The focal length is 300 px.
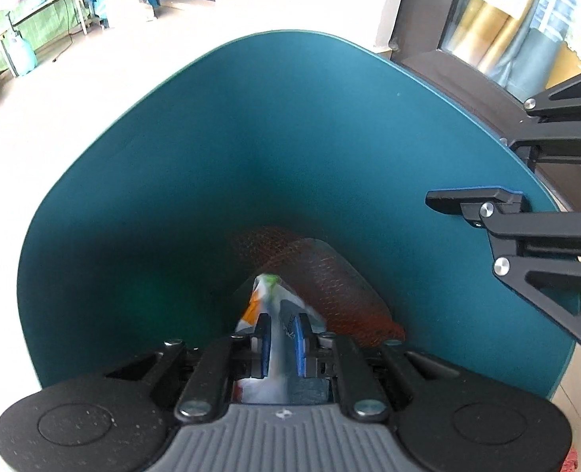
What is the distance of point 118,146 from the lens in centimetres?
13.3

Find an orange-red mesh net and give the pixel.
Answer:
[337, 286]

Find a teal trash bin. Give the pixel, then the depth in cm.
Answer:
(206,144), 17.9 cm

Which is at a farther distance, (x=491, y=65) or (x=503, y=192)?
(x=491, y=65)

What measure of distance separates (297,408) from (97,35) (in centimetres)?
167.3

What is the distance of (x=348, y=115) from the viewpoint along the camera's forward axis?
0.553ft

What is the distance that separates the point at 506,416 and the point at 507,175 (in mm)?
104

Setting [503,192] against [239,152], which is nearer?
[503,192]

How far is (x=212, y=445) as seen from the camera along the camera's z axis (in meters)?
0.044

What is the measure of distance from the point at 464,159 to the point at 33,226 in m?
0.217

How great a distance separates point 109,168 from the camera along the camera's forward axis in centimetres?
13.5

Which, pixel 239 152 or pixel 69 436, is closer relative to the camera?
pixel 69 436

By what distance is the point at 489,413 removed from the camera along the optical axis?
0.046m

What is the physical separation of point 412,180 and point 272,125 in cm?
10.1

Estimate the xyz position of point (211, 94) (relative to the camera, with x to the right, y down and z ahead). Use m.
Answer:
(-0.046, -0.085, 0.158)

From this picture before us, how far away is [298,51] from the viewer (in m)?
0.145

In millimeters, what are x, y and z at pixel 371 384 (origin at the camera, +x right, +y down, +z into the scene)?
(20, 37, 65)

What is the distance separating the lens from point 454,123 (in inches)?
4.51

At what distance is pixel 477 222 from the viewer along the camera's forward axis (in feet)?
0.389
